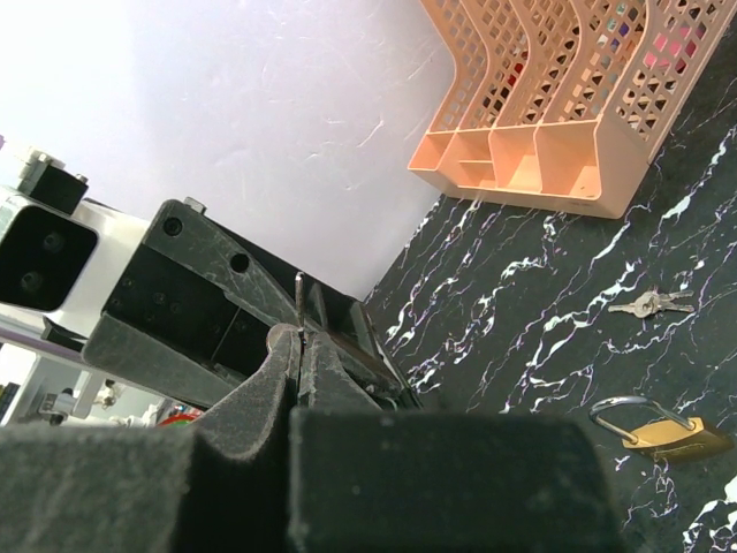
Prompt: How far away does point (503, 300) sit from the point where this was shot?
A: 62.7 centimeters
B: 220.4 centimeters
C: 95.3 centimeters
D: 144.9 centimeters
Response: A

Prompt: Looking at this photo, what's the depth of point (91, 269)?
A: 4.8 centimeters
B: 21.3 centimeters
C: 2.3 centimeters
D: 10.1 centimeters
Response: B

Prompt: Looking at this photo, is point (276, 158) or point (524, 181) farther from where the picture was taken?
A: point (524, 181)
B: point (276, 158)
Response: B

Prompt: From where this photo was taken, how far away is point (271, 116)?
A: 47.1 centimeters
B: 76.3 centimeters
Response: B

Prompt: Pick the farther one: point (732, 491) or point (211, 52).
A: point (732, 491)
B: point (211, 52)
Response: B

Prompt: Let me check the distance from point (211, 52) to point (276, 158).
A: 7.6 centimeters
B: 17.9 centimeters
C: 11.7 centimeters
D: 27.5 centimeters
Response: B

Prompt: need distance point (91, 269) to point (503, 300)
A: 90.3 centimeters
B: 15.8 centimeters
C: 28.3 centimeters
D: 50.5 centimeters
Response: D

